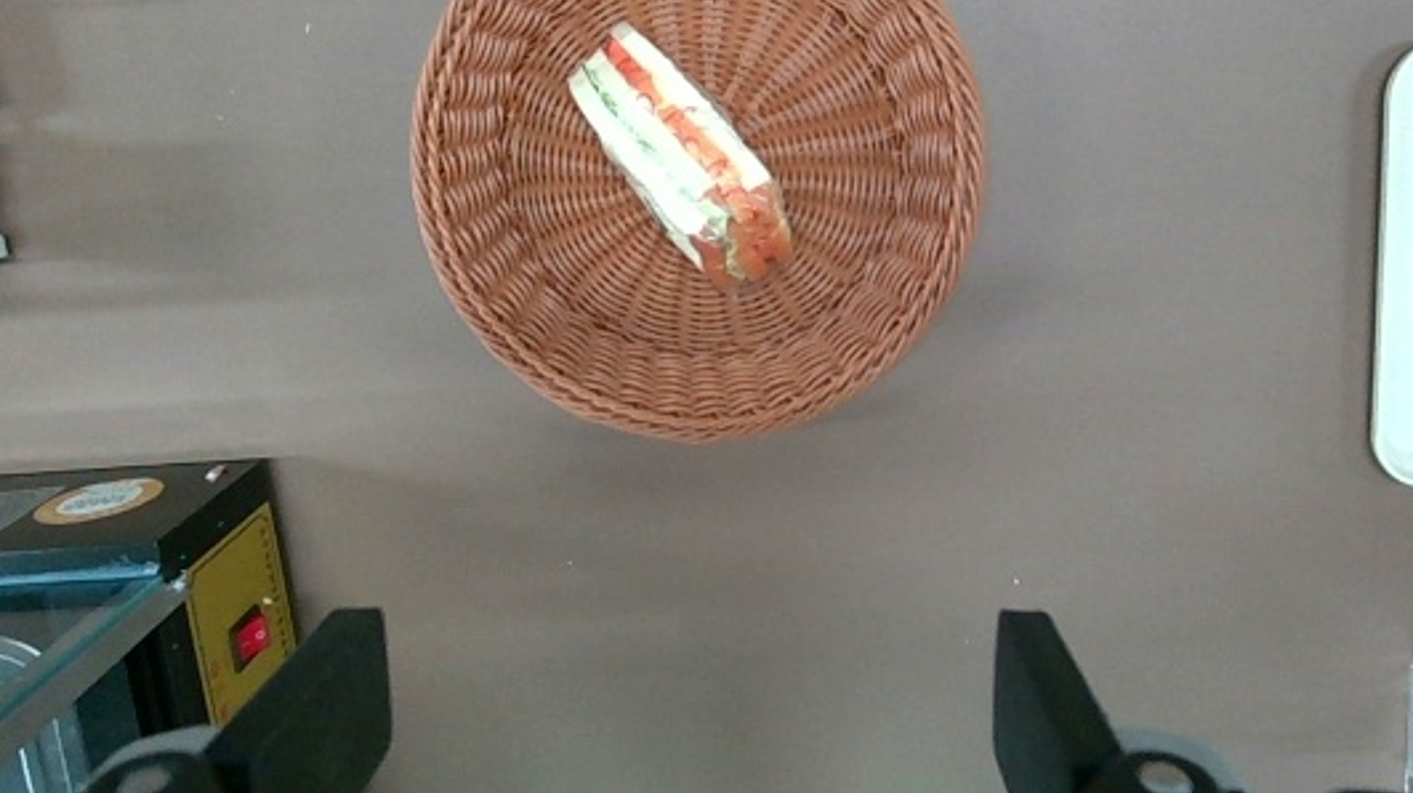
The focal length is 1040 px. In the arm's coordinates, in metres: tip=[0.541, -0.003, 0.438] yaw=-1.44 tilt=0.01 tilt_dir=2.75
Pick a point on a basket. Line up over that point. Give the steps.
Basket: at (788, 9)
Spot straight below the gripper: (751, 279)
Error right in the picture ≈ 0.020 m
Error up in the picture ≈ 0.134 m
Picture right, in the arm's axes = (cos(yaw), sin(yaw)) = (cos(-1.44), sin(-1.44)) = (0.130, -0.991)
Picture up, in the arm's axes = (-sin(yaw), cos(yaw)) = (0.991, 0.130)
Move = error right * picture right + error up * picture up = 0.020 * (0.130, -0.991) + 0.134 * (0.991, 0.130) = (0.135, -0.002) m
Goal = tip + move = (0.541, -0.003) + (0.135, -0.002) = (0.676, -0.005) m
Length of the move = sqrt(0.135^2 + (-0.002)^2) = 0.135 m
Lined up before moving (within 0.02 m)? 0.135 >= 0.02, so no
